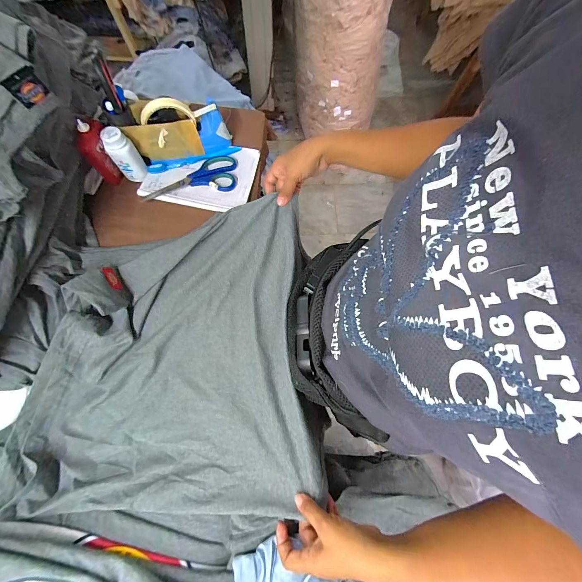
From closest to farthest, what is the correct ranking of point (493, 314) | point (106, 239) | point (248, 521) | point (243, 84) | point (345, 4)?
point (493, 314) → point (248, 521) → point (106, 239) → point (345, 4) → point (243, 84)

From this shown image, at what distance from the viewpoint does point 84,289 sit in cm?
40.7

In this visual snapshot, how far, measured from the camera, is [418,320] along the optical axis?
18.8cm

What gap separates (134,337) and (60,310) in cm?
12.5

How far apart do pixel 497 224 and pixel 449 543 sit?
334mm

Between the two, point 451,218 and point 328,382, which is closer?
point 451,218

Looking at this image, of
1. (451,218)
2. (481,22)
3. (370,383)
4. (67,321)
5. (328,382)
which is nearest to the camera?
(451,218)

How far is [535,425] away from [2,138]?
55.4cm

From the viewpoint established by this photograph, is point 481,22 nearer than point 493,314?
No

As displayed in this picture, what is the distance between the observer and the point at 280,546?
33.8cm

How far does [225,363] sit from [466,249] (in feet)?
1.280

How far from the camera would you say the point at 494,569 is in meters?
0.259

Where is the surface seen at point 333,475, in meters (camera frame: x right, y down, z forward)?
(0.068, 0.293, 0.429)

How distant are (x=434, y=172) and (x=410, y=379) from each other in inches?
5.92

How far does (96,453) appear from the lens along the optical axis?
40.7cm

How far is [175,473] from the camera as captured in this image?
0.400 metres

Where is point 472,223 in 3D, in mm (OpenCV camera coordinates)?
(111, -41, 165)

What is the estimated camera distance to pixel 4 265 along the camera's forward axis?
1.184 feet

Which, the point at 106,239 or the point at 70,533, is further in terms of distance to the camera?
the point at 106,239

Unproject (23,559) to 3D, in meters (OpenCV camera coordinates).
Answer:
(-0.313, 0.315, 0.316)

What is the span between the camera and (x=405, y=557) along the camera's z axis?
275mm

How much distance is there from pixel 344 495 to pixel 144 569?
27.8 cm

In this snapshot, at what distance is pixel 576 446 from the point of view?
0.117m
